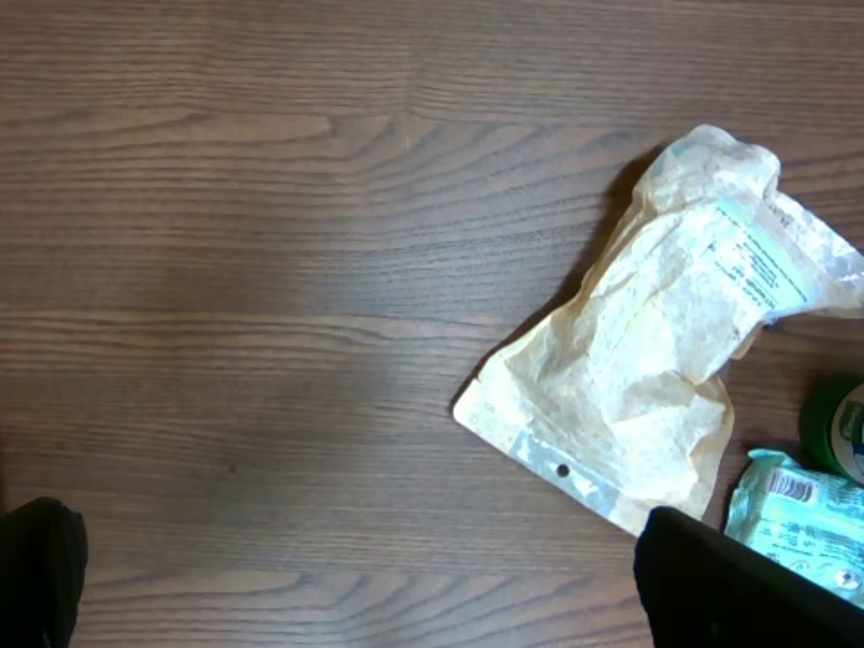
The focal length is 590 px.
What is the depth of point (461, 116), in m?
0.361
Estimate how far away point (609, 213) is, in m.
0.365
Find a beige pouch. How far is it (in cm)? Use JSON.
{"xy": [598, 398], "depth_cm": 33.1}
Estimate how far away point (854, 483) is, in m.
0.348
